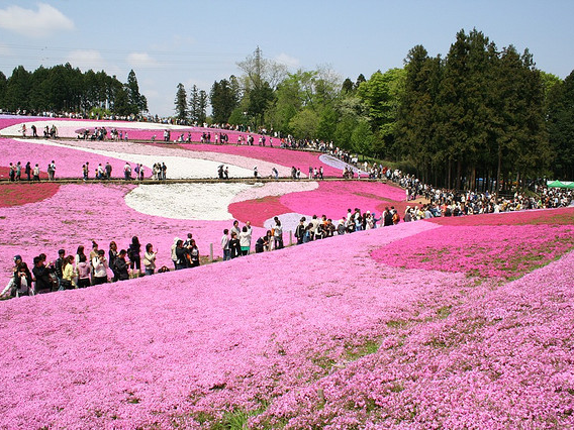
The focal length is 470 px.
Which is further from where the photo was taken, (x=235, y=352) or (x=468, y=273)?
(x=468, y=273)

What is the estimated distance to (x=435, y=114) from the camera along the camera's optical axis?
6011 cm

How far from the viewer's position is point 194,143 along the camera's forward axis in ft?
210

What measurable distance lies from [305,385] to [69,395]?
452cm

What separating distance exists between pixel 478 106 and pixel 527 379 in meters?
55.4

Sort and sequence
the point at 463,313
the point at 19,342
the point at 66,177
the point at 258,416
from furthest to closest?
1. the point at 66,177
2. the point at 19,342
3. the point at 463,313
4. the point at 258,416

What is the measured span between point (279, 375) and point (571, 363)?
4.85m

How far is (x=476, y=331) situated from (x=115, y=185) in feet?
120

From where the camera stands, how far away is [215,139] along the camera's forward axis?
2690 inches

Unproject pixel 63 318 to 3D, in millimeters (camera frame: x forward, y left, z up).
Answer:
(13529, 6445, -2984)

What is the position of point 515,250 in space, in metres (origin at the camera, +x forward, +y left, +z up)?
(16.76, -8.31, -1.30)

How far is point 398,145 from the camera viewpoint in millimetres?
76876

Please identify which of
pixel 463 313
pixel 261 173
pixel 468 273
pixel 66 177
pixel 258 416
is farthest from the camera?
pixel 261 173

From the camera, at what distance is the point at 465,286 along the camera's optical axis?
533 inches

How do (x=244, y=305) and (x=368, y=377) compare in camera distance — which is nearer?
(x=368, y=377)

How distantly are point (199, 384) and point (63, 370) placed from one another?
3419 mm

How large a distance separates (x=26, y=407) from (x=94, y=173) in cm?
3924

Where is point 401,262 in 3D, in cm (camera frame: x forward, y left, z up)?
(1718, -425, -178)

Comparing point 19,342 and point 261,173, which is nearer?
point 19,342

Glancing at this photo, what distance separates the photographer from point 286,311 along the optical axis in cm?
1238

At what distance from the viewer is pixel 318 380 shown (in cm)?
823

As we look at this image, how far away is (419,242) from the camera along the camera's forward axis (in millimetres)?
20168

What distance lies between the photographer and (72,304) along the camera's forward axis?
14.8 m
